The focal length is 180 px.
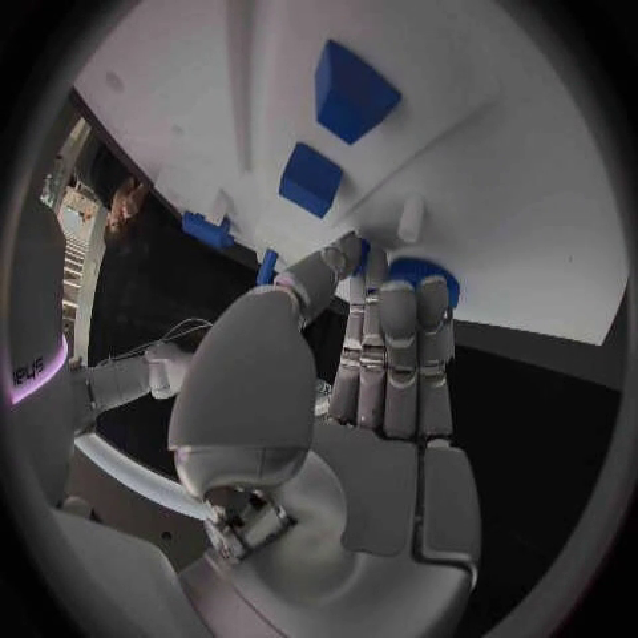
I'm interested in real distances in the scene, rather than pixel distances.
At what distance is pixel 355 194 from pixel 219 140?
7.6cm

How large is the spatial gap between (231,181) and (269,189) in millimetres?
35

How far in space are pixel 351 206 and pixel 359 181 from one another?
18mm

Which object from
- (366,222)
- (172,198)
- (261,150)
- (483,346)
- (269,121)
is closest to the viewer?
(269,121)

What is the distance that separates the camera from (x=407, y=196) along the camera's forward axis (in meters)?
0.068

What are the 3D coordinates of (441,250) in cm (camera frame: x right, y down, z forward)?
(6.8, -3.2, 8.7)

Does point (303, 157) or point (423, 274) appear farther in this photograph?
point (423, 274)

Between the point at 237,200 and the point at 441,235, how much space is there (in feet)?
0.504

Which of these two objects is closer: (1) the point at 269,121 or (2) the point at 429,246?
(1) the point at 269,121

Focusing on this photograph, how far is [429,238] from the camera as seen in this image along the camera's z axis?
0.084 meters

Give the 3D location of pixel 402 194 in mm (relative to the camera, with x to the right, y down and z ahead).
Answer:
(35, -44, 68)

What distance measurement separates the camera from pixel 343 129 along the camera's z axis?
0.032 m

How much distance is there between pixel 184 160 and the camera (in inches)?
3.37

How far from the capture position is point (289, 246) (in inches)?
7.05

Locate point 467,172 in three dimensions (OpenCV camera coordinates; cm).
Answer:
(5.0, -4.1, 4.2)

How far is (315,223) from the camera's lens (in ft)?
0.400

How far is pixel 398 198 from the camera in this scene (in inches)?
2.81

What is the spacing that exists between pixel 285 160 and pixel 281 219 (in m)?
0.067

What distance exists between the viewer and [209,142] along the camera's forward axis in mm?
70

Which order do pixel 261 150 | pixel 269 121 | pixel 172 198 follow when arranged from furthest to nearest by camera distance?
pixel 172 198 → pixel 261 150 → pixel 269 121

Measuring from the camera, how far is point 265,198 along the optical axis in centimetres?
11.7

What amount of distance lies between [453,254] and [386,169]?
0.060 m
